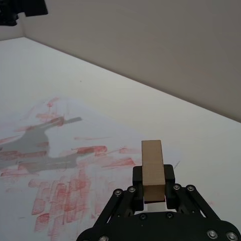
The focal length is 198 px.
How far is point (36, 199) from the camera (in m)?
0.216
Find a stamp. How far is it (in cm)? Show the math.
Pixel: (153, 168)
Edges: (151, 140), (154, 202)
Size in pixels = sqrt((154 - 151)^2 + (202 - 140)^2) = 62 px
Physical size: about 5.0 cm
Distance = focal length * physical size / size in pixels = 198 * 5.0 / 62 = 16.0 cm
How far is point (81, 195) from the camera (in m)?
0.223
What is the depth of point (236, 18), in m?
0.296
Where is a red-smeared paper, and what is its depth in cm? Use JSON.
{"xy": [48, 166], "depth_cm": 25.3}
